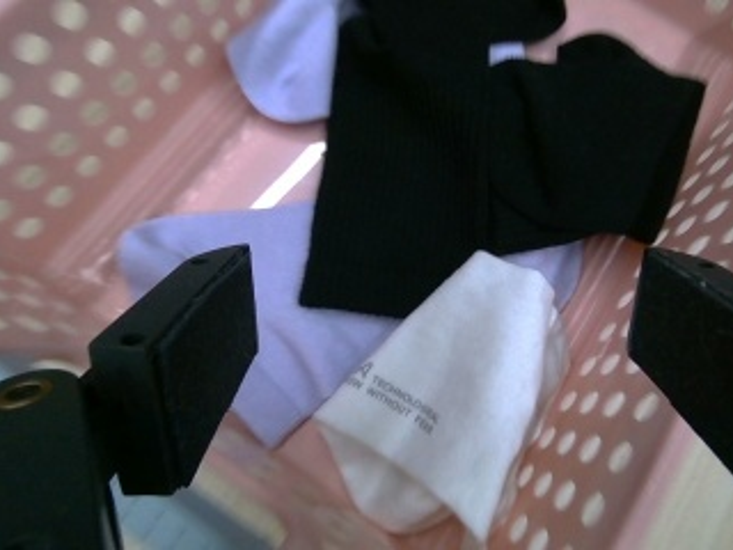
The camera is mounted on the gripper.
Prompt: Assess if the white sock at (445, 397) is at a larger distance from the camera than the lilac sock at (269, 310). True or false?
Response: false

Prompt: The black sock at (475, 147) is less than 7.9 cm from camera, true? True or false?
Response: false

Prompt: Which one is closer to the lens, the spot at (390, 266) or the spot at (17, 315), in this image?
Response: the spot at (17, 315)

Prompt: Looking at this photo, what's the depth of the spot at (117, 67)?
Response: ~17.9 cm

